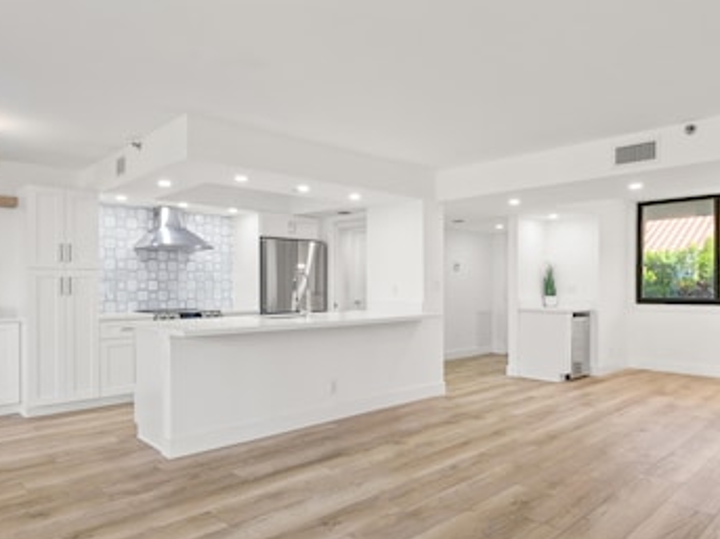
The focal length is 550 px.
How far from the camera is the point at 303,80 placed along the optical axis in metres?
3.49

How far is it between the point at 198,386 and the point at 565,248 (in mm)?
6255

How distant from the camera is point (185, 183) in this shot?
5.01 metres

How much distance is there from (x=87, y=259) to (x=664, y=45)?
5236 millimetres

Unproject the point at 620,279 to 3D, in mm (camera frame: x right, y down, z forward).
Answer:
(3645, 164, 7750)

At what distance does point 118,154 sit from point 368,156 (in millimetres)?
2357

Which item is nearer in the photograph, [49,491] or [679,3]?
[679,3]

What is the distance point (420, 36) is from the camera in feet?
9.63

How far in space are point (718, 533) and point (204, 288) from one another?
241 inches

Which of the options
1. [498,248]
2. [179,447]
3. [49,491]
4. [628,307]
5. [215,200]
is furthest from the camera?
[498,248]

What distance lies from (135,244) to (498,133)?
4.40 meters

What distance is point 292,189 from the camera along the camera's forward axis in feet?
17.5

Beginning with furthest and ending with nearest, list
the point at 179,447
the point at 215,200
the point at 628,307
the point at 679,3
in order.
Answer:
1. the point at 628,307
2. the point at 215,200
3. the point at 179,447
4. the point at 679,3

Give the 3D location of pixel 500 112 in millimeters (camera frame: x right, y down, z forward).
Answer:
(1040, -1159, 4144)

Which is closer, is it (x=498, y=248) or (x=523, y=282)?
(x=523, y=282)

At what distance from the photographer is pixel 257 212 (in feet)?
23.8

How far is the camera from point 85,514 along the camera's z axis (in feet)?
9.36

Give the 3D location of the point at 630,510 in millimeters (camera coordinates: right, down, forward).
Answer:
(1449, 1299, 2906)

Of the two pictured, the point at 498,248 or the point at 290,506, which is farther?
the point at 498,248

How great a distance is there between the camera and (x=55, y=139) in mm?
4768

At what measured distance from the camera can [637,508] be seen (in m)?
2.93

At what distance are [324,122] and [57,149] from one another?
2.65 metres

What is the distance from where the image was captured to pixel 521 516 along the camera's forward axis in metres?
2.82
